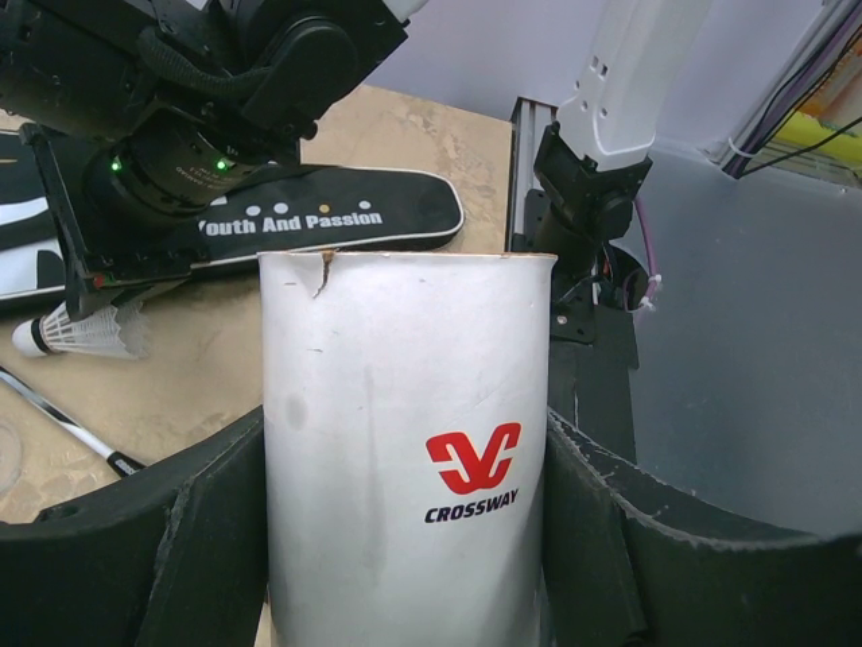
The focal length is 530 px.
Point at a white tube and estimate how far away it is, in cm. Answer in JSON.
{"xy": [406, 360], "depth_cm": 8.7}
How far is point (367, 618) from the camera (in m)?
0.093
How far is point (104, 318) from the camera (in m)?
0.344
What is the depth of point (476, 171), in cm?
61.1
